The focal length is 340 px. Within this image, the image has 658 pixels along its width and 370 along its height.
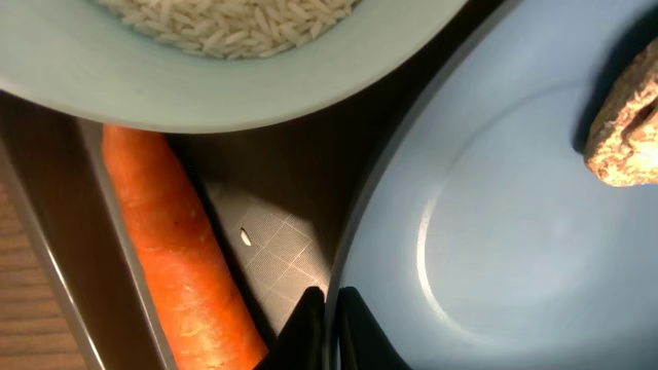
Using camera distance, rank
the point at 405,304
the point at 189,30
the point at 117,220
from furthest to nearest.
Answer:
1. the point at 405,304
2. the point at 117,220
3. the point at 189,30

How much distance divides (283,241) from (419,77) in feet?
0.237

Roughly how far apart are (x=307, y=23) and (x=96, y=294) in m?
0.107

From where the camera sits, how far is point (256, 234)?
0.389 ft

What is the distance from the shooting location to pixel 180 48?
0.288ft

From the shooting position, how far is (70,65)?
0.198 ft

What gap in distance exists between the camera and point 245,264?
0.122 m

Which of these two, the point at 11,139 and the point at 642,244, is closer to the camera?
the point at 11,139

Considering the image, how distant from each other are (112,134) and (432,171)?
97mm

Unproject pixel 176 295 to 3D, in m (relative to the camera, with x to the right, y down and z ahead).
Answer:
(-0.045, 0.032, 0.097)

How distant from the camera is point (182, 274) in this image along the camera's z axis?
0.096 meters

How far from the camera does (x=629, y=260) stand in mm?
138

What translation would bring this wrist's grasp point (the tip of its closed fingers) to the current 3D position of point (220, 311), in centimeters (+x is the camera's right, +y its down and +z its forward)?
(-3.4, 0.6, 0.8)

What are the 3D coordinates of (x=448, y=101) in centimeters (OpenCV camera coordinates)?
(3.7, -2.7, 10.6)

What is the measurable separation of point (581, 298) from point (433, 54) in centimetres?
12.8

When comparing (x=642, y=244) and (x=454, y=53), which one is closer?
(x=454, y=53)

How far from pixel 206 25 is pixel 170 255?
0.063 m

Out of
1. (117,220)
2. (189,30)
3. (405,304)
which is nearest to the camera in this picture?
(189,30)

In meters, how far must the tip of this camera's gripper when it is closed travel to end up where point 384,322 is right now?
0.045

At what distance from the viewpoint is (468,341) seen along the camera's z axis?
148 millimetres

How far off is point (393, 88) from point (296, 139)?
0.035 metres

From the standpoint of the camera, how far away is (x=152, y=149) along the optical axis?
9.0 cm

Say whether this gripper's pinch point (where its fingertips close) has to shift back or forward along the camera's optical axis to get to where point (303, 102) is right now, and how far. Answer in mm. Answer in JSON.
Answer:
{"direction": "back", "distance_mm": 36}

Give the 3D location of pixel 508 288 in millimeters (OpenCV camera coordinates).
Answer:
(75, 43, 140)

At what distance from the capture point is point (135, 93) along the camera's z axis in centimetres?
6.3

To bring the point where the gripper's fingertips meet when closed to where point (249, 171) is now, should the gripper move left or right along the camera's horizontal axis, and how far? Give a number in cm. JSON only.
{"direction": "left", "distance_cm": 2.6}

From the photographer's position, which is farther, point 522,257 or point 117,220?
point 522,257
